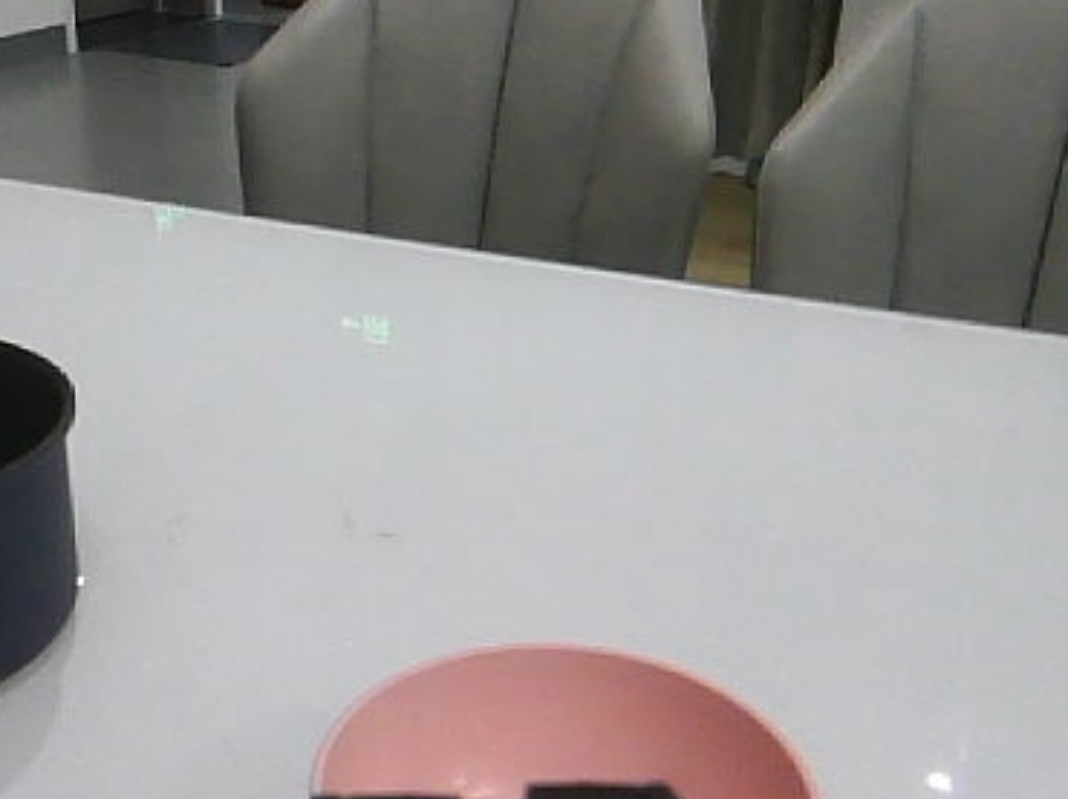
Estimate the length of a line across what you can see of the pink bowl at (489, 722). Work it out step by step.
Actual size ≈ 13.2 cm
Edge pixels: (323, 749), (815, 793)
Apparent size = √((815 − 323)² + (793 − 749)²) = 494 px
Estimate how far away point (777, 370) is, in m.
0.799
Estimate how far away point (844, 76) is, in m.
1.238
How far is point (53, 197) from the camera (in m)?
1.050
